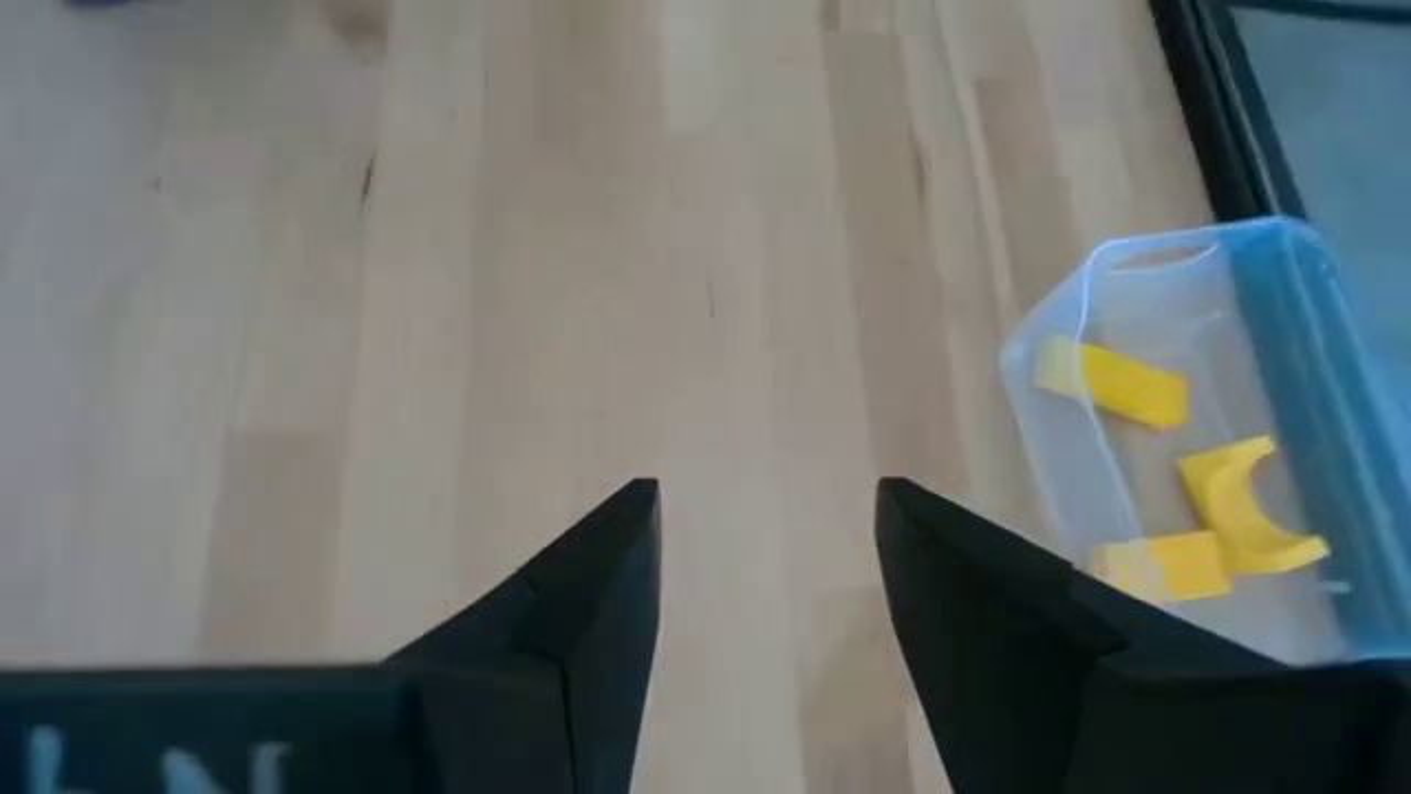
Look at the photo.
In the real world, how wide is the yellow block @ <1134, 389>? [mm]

Somewhere near 29 mm.

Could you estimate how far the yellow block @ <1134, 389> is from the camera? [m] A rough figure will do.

Somewhere near 0.36 m.

